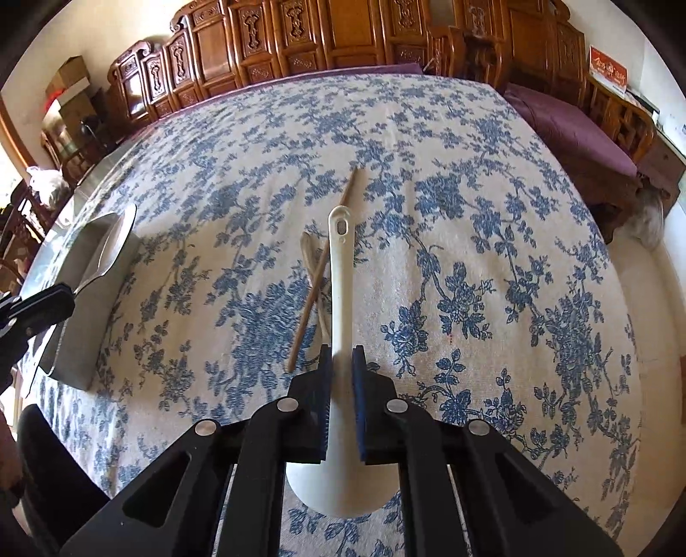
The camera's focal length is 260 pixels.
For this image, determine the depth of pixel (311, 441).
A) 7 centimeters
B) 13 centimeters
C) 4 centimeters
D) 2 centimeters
A
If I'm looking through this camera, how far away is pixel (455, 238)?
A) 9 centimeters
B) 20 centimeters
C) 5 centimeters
B
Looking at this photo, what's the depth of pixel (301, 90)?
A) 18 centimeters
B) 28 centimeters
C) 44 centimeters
C
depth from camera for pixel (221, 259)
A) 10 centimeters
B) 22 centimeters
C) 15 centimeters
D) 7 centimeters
B
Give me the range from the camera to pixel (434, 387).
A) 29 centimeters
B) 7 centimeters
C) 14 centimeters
C
